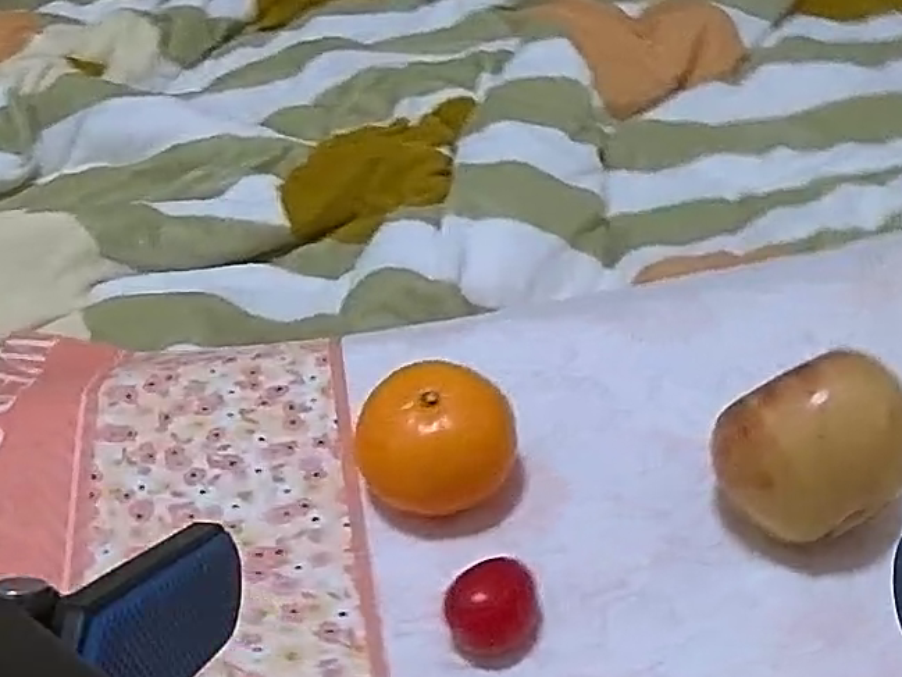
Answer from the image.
> I'm trying to figure out which is smaller in real life, the large apple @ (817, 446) or the small red tomato @ (494, 598). Which is it? Format: JSON
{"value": "small red tomato"}
> Which vertical direction in the frame gets the orange @ (431, 441) over to the small red tomato @ (494, 598)? Format: JSON
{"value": "down"}
> in this photo, which way does the large apple have to slide to end up at the orange @ (431, 441): right or left? Format: JSON
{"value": "left"}
> If someone slid the large apple over to the small red tomato @ (494, 598), would it travel up or down in the frame? Format: JSON
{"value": "down"}
> Would a person carrying the small red tomato @ (494, 598) over to the large apple have to move it toward the right or the left side of the photo? Format: JSON
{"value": "right"}
> Is a finger opening of 10 cm too small for the orange @ (431, 441)? Format: JSON
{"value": false}
